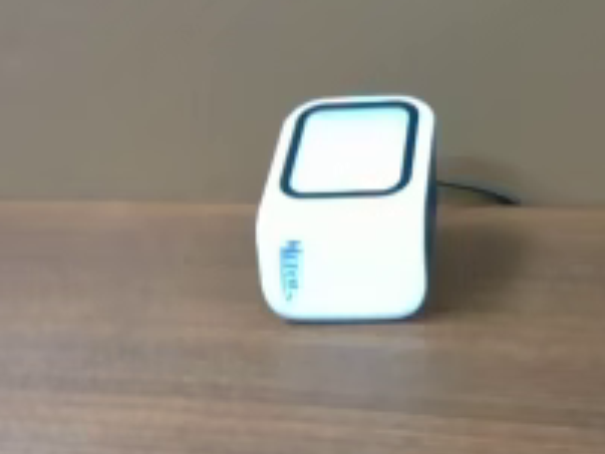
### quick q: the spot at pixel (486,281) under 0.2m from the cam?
No.

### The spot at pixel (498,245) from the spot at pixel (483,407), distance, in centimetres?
approx 17cm

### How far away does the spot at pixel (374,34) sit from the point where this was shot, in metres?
I'd say 0.62m.

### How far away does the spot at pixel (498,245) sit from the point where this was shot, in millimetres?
About 586mm from the camera.

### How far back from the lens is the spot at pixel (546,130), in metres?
Maybe 0.61m.

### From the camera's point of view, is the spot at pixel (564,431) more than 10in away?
Yes.

